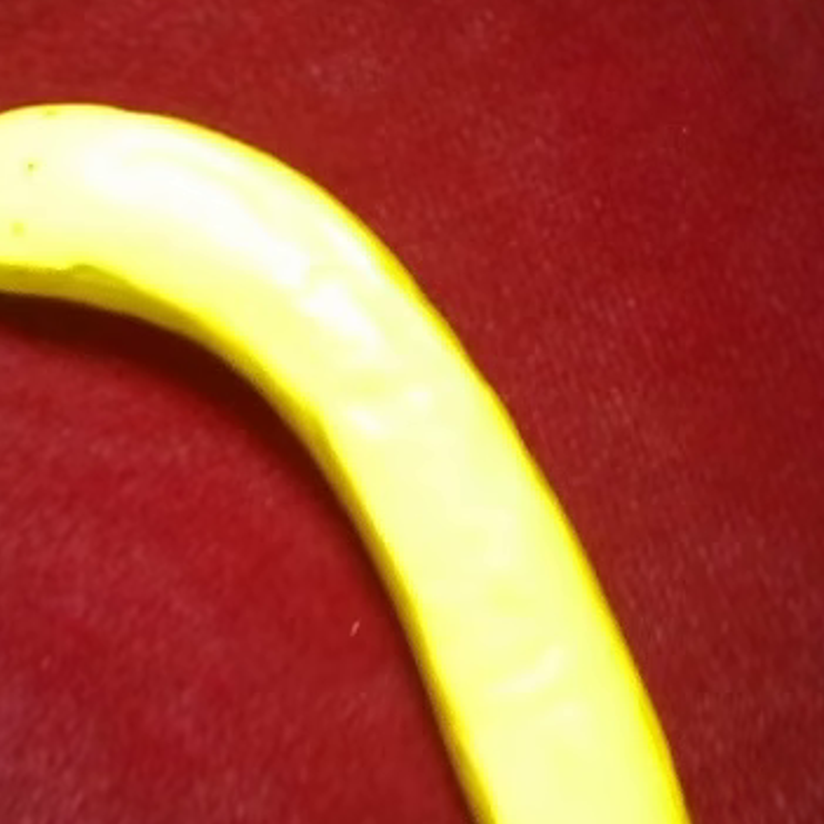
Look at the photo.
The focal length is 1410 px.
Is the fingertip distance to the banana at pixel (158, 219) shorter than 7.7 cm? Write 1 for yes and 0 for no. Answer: 0
